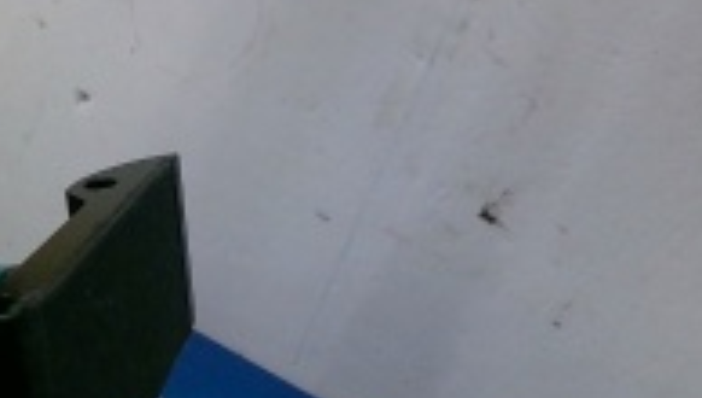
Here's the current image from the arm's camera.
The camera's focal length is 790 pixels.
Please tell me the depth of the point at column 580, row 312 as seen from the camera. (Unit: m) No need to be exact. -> 0.26
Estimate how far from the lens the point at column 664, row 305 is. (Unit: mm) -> 251
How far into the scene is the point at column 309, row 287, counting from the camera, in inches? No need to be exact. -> 11
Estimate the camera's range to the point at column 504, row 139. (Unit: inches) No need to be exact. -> 10
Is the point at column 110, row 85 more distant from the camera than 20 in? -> no
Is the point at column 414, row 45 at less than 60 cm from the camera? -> yes
